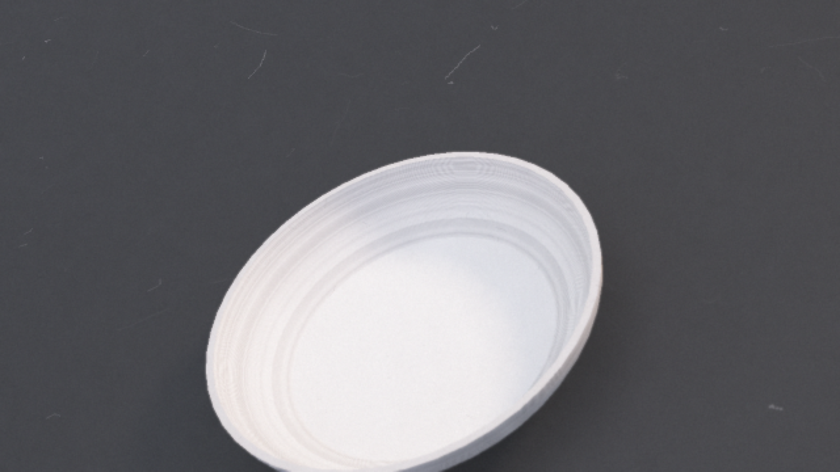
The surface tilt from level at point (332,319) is 0°.
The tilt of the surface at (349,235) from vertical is 44°.
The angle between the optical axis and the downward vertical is 50°.
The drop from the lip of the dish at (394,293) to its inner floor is 2 cm.
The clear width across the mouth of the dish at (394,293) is 12 cm.
